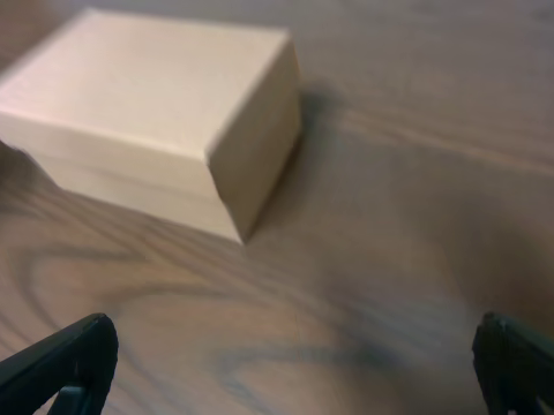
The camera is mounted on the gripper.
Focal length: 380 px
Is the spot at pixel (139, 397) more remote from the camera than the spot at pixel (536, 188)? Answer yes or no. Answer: no
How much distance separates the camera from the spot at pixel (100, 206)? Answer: 33.4 centimetres
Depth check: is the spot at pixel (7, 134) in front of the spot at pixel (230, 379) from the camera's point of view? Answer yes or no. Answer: no
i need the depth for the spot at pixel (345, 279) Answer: 26.2 centimetres
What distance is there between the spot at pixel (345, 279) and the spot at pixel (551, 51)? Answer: 34.1 centimetres
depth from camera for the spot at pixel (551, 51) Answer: 37.8 centimetres
